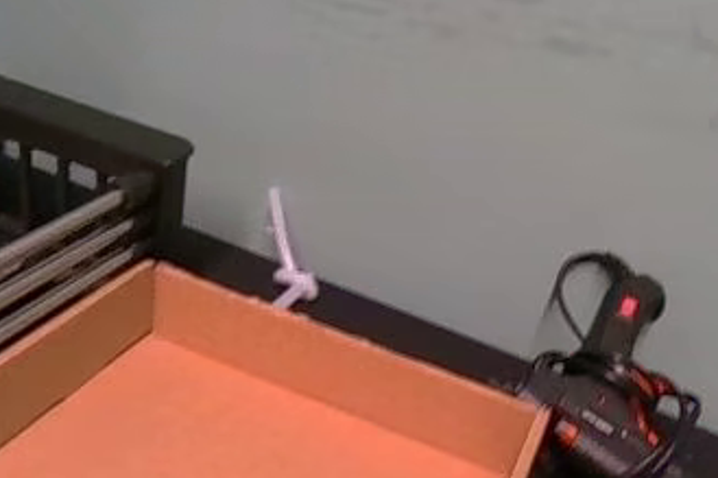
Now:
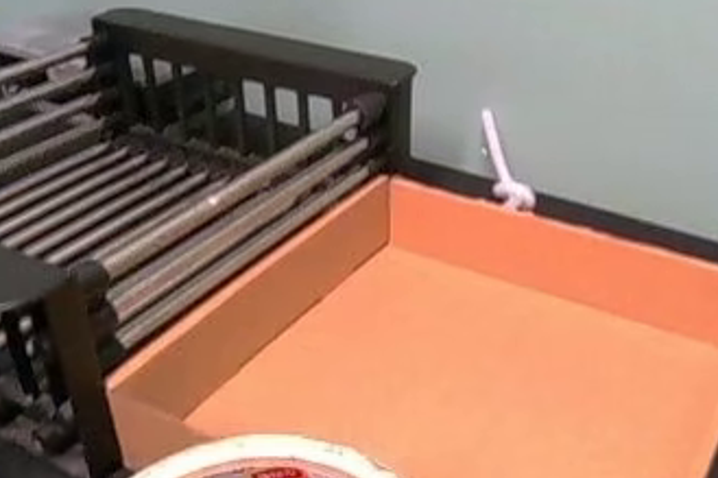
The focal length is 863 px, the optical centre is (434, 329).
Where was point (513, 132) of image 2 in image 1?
[299, 212]
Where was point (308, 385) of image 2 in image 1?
out of view
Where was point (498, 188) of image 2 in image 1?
[280, 275]
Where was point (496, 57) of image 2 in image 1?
[286, 137]
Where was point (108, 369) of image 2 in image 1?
out of view
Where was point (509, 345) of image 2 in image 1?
[271, 464]
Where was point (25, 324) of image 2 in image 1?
out of view
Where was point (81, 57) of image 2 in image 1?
out of view
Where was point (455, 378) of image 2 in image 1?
out of view
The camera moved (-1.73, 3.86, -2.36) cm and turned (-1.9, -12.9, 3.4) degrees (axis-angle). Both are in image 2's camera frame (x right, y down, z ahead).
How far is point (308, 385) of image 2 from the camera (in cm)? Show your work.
In image 1: out of view, so can't triangulate
Estimated depth ≈ 36.7 cm
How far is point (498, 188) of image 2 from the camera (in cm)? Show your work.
In image 1: (280, 275)
Lens distortion: small
Without the rotation = (280, 275) rotated by (1.9, 12.9, -3.4) degrees = (472, 250)
Shift in y = 250 - 188 = 62 px
Pixels from centre = 250 - 329 = -79 px
Depth = (focal length · move down - pixels from centre · move ahead) / shift = (863 · 3.86 - (-79) · (-2.36)) / 62 = (3331.18 - 186.44) / 62 = 3144.74 / 62 = 50.7 cm
